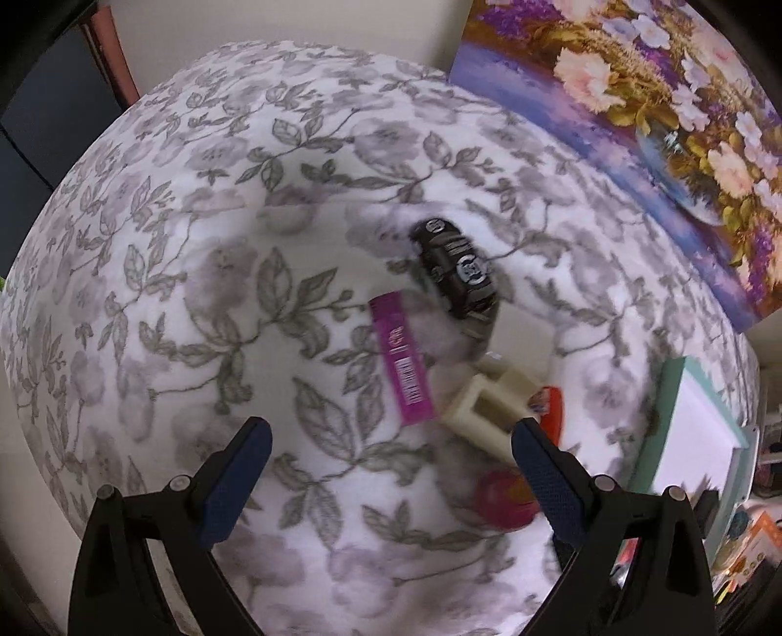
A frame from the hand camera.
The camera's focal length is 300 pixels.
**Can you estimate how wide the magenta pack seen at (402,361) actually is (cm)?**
2.2

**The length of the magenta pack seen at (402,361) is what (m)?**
0.080

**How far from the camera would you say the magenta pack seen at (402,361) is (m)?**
0.175

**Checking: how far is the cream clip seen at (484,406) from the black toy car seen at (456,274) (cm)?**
8.0

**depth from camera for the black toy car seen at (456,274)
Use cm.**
17.6

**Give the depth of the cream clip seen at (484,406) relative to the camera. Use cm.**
16.2

